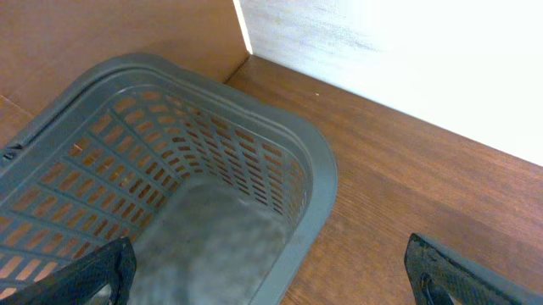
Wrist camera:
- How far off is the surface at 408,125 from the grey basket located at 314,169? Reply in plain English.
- The grey basket located at 314,169 and the surface at 408,125 are 42.0 cm apart.
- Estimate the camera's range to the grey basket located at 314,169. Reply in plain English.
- Relative to the camera, the grey basket located at 314,169 sits at a depth of 21.2 cm.
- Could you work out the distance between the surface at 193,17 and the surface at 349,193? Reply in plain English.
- Measured point to point, the surface at 193,17 and the surface at 349,193 are 44.8 cm apart.
